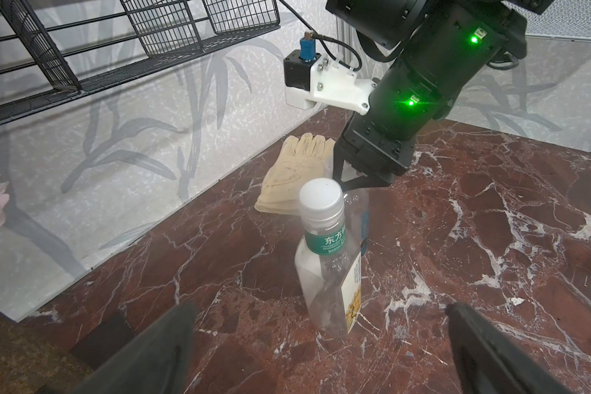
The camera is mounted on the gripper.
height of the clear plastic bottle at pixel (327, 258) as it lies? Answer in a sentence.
In this pose, the height of the clear plastic bottle at pixel (327, 258) is 20.6 centimetres.
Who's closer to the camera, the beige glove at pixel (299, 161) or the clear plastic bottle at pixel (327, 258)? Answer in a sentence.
Weighing the beige glove at pixel (299, 161) against the clear plastic bottle at pixel (327, 258) for camera distance, the nearer is the clear plastic bottle.
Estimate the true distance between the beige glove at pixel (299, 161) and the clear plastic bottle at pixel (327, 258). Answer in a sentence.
In the real scene, the beige glove at pixel (299, 161) and the clear plastic bottle at pixel (327, 258) are separated by 37.2 centimetres, point to point.
